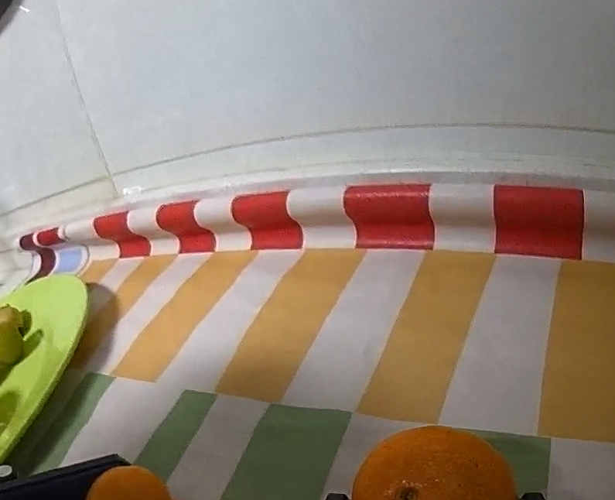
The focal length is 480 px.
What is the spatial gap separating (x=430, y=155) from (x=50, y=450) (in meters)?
0.241

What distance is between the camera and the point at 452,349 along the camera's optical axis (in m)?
0.179

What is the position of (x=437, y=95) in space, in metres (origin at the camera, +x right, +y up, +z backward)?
(0.059, 0.079, -0.225)

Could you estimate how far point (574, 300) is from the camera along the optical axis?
18.4cm

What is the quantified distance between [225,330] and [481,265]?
0.130m

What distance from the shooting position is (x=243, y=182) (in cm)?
28.9

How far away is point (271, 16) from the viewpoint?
0.238 m

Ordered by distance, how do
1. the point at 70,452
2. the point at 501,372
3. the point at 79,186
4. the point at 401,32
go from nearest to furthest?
the point at 501,372, the point at 70,452, the point at 401,32, the point at 79,186

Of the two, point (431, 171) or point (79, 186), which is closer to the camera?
point (431, 171)

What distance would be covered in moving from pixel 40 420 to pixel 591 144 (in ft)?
1.035

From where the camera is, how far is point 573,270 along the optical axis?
0.658 ft

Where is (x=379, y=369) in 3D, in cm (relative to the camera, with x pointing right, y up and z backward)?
(2.8, -4.7, -18.1)

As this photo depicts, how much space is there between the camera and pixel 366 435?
6.12 inches

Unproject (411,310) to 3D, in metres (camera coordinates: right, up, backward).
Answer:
(0.046, -0.027, -0.207)

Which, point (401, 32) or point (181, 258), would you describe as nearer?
point (401, 32)

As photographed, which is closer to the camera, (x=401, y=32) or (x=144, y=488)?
(x=144, y=488)

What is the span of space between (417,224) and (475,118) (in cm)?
6.2

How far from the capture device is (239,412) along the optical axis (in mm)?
184

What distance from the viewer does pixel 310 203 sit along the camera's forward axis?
0.841 ft

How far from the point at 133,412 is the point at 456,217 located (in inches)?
7.06

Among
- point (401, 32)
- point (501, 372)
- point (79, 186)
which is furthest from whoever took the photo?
point (79, 186)

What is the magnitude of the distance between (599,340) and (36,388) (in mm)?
280

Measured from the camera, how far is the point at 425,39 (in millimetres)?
212
